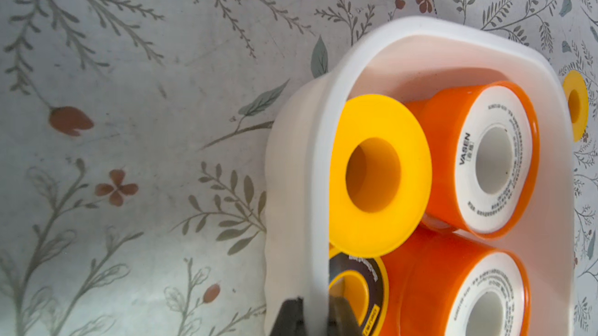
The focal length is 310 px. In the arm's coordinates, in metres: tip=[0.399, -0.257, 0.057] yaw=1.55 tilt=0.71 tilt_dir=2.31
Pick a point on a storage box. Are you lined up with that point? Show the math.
Storage box: pixel (427, 31)
Spot straight below the gripper: (259, 256)
Gap right in the image ≈ 0.040 m
Gap up in the image ≈ 0.087 m
Image right, in the arm's axes = (cos(yaw), sin(yaw)) = (cos(1.55), sin(1.55)) = (0.021, 1.000)
Image up, in the arm's axes = (-sin(yaw), cos(yaw)) = (-1.000, 0.021)
Move = gap right · image right + gap up · image up = 0.040 · (0.021, 1.000) + 0.087 · (-1.000, 0.021) = (-0.086, 0.042) m
New position = tip + move = (0.399, -0.257) + (-0.086, 0.042) = (0.313, -0.215) m
Distance to move = √((-0.086)² + 0.042²) = 0.096 m
Lined up (within 0.02 m)? 0.096 ≥ 0.02, so no
